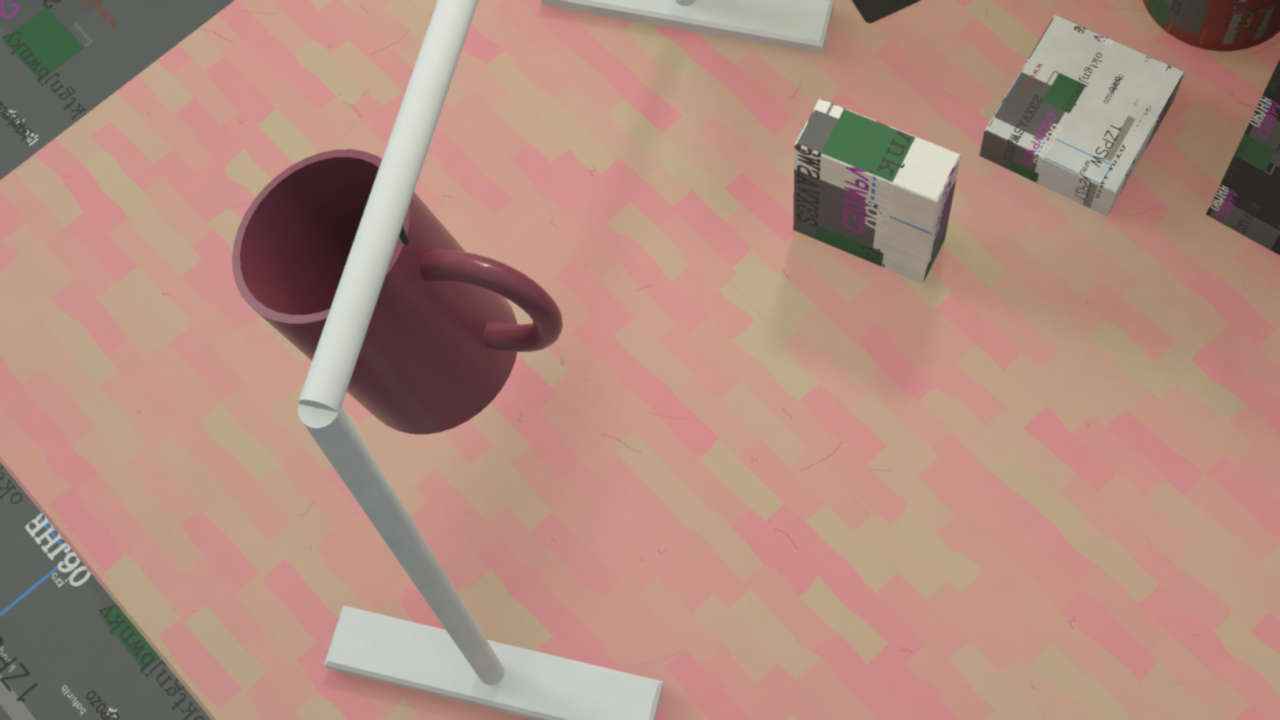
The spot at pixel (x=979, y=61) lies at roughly 972 millimeters from the camera.
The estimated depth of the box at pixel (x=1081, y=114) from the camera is 924 millimeters.
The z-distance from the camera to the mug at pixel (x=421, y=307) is 597 millimeters.
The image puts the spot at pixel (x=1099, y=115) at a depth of 923 millimeters.
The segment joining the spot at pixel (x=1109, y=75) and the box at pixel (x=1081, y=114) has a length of 28 millimeters.
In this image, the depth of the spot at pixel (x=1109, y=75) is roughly 932 millimeters.
